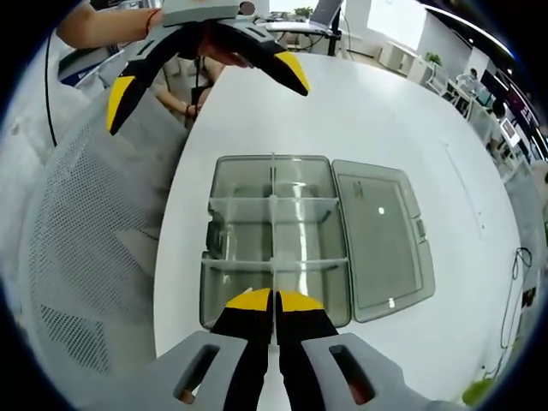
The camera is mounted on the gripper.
Find any box. Give the pixel, then the depth in centimetres. (x=235, y=232), 18.9 centimeters
